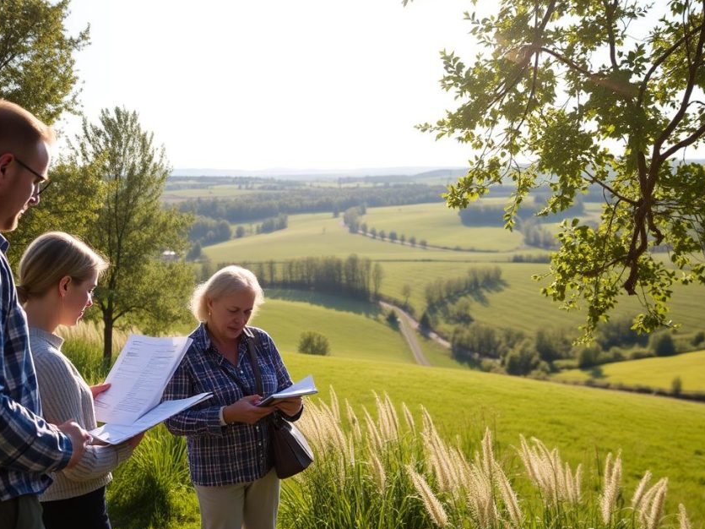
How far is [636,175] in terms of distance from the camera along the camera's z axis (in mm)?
6080

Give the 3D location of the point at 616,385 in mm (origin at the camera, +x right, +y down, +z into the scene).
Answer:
(29364, 13472, 58430)

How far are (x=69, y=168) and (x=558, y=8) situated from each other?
441 inches

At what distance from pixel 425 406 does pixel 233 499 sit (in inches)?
405

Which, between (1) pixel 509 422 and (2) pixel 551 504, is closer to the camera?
(2) pixel 551 504

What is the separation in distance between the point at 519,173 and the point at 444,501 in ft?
11.9

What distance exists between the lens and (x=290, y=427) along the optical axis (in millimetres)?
3764

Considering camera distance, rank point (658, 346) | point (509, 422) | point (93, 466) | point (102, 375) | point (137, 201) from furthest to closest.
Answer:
point (658, 346), point (137, 201), point (509, 422), point (102, 375), point (93, 466)

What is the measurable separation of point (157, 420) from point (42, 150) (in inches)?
52.3

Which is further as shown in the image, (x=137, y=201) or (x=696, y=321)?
(x=696, y=321)

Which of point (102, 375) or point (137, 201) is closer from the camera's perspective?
point (102, 375)

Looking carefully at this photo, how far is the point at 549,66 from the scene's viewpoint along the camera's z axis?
18.3 ft

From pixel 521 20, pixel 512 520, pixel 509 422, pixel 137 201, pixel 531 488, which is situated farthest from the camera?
pixel 137 201

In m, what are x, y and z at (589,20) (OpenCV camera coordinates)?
(2.41, -2.47, 5.34)

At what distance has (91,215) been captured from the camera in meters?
12.3

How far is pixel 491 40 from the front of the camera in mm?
5258

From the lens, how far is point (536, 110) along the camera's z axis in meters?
5.80

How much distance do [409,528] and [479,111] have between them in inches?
156

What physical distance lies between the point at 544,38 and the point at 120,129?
48.3 ft

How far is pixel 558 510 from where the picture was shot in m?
3.58

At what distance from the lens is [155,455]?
632 centimetres

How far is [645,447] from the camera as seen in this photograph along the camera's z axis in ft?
35.6

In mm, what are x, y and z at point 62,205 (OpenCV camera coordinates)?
(-6630, -1342, 12108)
